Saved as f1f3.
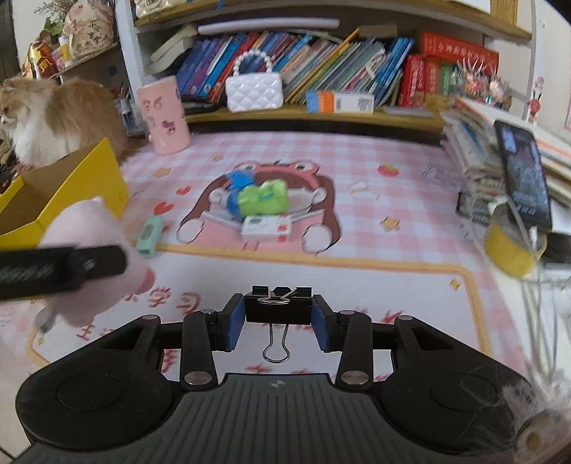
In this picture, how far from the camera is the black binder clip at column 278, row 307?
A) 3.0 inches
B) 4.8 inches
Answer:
B
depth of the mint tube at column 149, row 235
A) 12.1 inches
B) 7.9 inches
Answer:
A
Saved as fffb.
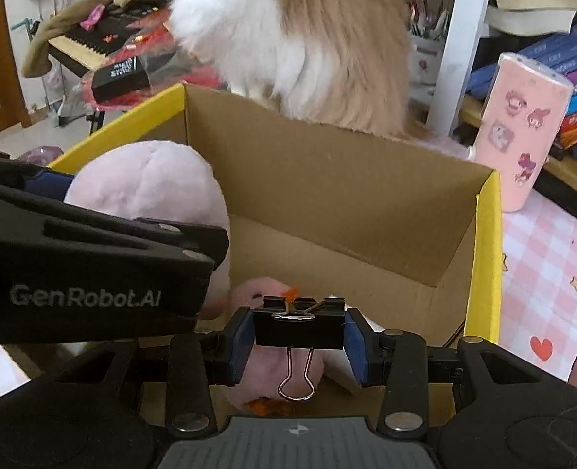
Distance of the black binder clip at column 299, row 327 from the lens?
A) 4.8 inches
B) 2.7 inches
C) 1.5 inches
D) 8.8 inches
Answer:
A
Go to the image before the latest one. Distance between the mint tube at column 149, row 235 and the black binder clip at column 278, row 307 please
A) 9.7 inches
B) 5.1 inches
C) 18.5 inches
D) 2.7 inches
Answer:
A
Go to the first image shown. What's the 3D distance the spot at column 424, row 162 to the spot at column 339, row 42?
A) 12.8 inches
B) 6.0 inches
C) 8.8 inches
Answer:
A
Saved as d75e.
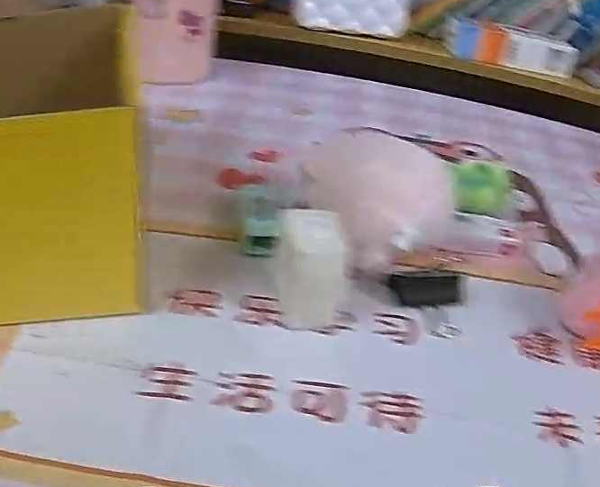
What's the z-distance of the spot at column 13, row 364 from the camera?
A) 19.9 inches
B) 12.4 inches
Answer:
B
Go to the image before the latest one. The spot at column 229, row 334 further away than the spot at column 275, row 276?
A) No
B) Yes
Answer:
A
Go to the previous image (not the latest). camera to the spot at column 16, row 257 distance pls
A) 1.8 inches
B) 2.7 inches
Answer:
A
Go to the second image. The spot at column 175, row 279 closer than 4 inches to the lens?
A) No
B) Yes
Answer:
B
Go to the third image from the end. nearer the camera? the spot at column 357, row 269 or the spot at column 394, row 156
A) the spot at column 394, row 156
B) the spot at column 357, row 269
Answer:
B
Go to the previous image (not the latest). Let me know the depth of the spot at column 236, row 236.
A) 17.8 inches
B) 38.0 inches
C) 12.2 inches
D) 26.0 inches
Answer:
C
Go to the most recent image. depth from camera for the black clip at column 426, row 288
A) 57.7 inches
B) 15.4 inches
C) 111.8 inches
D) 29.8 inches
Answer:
B
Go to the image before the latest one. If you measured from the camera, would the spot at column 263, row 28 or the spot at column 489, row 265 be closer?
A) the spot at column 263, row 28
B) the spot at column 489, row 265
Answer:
B
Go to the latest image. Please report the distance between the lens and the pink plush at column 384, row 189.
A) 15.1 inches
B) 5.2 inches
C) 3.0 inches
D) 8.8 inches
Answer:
A
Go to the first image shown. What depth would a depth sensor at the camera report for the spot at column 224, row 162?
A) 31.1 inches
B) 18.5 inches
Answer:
B
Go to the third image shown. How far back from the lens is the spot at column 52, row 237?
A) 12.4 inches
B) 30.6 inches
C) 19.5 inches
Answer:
A
